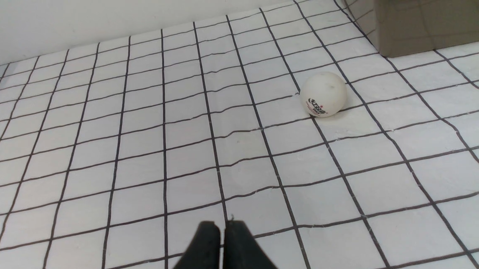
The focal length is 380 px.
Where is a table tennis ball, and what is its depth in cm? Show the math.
Location: (323, 92)
Opposite edges: (303, 103), (345, 85)
Size in pixels = sqrt((345 - 303)^2 + (103 - 85)^2) = 46 px
Physical size ≈ 3.8 cm
Distance = focal length * physical size / size in pixels = 380 * 3.8 / 46 = 31.4 cm
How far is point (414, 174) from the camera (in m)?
0.28
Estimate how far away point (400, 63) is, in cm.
37.5
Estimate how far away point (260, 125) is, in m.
0.35
